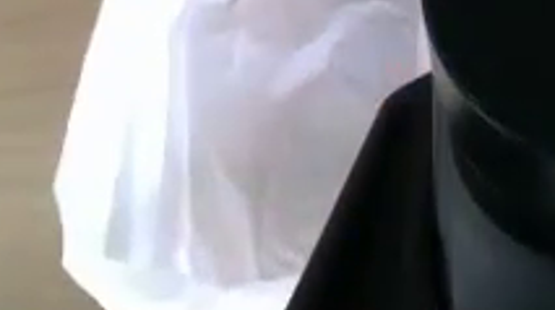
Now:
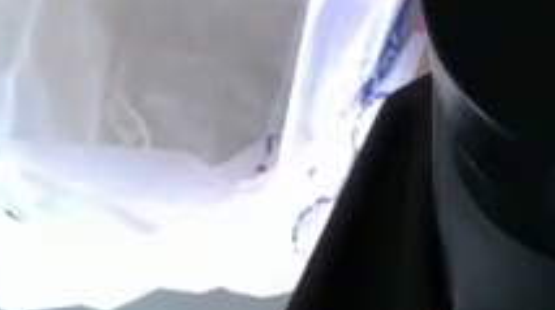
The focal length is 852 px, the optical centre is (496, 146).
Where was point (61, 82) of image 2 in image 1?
[220, 248]
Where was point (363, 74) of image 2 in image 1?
hidden
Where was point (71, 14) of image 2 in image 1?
[214, 189]
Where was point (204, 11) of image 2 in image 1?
[333, 153]
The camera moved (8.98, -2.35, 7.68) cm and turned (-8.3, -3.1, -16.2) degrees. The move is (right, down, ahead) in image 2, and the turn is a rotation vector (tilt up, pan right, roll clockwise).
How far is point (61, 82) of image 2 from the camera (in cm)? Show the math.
Match in image 1: (220, 248)
Lens distortion: small
Corrected for the turn = (220, 248) rotated by (8.3, 3.1, 16.2) degrees = (270, 52)
Disparity in x = 270 - 61 = 209 px
Pixels from centre = 270 - 496 = -226 px
Depth = (focal length * move right - pixels from centre * move ahead) / disparity = (852 * 8.98 - (-226) * 7.68) / 209 = (7650.96 - (-1735.68)) / 209 = 9386.64 / 209 = 44.9 cm
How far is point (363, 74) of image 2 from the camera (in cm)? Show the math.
Match in image 1: hidden, so can't triangulate
Depth by eye ~ 32.1 cm
